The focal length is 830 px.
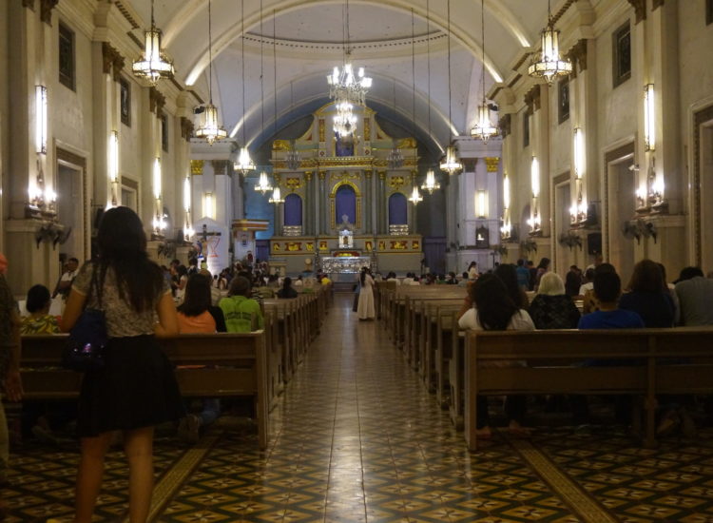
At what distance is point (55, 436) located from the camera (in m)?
6.23

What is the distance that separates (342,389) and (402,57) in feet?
79.2

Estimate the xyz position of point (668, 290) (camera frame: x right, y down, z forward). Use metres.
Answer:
(2.69, 0.25, 7.13)

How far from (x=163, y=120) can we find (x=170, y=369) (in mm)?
18509

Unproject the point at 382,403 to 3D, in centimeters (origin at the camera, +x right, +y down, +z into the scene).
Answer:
(26, 140, 814)

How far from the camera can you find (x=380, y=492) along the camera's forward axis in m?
4.97

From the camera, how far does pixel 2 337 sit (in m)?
4.50

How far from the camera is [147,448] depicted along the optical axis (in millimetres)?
3822

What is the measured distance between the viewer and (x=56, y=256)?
1339 centimetres

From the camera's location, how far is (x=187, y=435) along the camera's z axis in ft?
20.2

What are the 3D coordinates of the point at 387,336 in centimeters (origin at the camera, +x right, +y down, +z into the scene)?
(59, 142, 1578)

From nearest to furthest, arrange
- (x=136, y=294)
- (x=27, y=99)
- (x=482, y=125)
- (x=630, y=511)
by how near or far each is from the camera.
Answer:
(x=136, y=294)
(x=630, y=511)
(x=27, y=99)
(x=482, y=125)

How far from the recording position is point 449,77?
3008cm

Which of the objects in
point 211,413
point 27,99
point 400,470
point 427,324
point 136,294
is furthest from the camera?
point 27,99

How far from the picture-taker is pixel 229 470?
5500mm

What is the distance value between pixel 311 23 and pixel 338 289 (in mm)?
11796

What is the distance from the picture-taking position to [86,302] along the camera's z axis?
3.80 metres

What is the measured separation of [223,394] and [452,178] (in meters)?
30.3

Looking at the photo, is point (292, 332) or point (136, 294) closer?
point (136, 294)

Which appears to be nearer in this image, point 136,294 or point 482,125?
point 136,294

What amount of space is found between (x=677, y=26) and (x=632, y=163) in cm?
324

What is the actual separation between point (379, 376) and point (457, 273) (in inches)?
917
